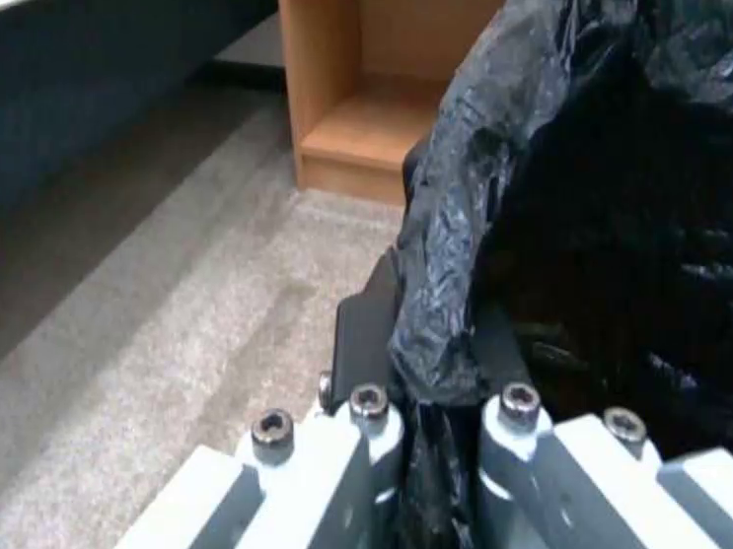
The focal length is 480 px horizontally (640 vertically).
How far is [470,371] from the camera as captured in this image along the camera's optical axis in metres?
0.094

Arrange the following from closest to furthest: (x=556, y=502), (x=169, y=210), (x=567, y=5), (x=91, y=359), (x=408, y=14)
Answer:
(x=556, y=502), (x=567, y=5), (x=91, y=359), (x=169, y=210), (x=408, y=14)

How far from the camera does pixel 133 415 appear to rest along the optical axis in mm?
576

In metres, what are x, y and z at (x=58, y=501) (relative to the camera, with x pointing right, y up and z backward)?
(-0.328, -0.181, -0.506)

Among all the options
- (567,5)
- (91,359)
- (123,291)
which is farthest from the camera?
(123,291)

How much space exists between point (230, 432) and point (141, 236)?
1.284 feet

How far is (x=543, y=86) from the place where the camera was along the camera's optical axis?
0.112 metres

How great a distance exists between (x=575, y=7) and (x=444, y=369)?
3.14 inches

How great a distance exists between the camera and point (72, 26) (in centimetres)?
53.7

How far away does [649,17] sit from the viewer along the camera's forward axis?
0.133 meters

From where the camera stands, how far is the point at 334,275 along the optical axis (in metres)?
0.733

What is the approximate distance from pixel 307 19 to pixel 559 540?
836 mm

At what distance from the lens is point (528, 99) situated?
10.8 cm

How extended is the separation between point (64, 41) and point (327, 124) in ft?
1.513

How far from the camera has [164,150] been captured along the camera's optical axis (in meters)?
1.017

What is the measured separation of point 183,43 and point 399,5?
475 millimetres

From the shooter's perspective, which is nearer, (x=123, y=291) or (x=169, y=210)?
(x=123, y=291)

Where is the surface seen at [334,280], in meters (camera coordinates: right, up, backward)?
(-0.047, -0.006, -0.726)

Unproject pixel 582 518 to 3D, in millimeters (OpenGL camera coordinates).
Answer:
(32, -27, -70)

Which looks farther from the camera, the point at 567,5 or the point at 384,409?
the point at 567,5

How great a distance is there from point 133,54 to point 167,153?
1.309ft

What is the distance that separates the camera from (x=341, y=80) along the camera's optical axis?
0.981m

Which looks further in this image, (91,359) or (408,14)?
(408,14)
